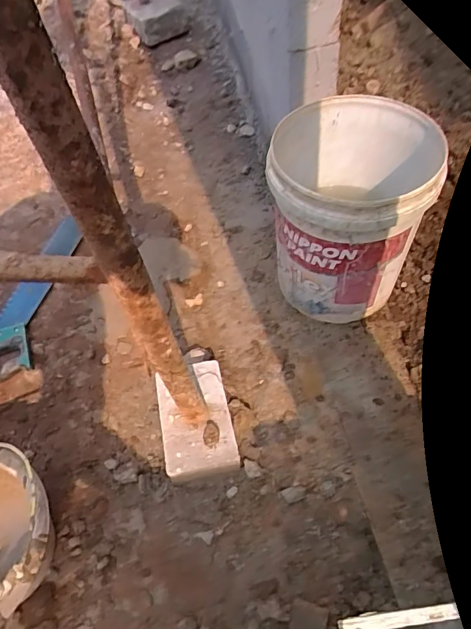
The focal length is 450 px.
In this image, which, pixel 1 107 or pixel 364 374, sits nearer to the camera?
pixel 364 374

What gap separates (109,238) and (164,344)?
0.667ft

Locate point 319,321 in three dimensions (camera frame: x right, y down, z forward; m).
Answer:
(0.196, 0.018, 1.066)

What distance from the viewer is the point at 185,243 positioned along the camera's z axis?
1.283 m

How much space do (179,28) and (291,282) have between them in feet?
5.386

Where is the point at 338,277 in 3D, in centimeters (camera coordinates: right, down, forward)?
(20.6, -7.5, 90.5)

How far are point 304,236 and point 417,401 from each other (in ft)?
1.398

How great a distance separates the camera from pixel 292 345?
1.054 m

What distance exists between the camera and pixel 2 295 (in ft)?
3.744

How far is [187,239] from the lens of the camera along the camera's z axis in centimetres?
128.9

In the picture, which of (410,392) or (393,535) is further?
(410,392)

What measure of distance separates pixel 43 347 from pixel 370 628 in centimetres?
88.4

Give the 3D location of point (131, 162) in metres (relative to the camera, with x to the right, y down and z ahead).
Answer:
(-0.337, -0.491, 1.466)

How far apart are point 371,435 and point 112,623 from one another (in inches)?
22.75

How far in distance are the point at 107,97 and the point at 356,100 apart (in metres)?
1.238

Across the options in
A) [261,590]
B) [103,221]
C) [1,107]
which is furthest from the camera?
[1,107]

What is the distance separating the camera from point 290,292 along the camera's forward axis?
1.050 metres

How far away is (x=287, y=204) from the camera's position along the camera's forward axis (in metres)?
0.808

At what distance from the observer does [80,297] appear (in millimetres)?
1155

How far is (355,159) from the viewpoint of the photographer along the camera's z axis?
1.016m

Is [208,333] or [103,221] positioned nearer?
[103,221]

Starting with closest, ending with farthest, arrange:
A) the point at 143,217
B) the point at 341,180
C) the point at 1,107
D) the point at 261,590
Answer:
1. the point at 261,590
2. the point at 341,180
3. the point at 143,217
4. the point at 1,107

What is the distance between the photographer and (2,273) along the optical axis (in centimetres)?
45.5
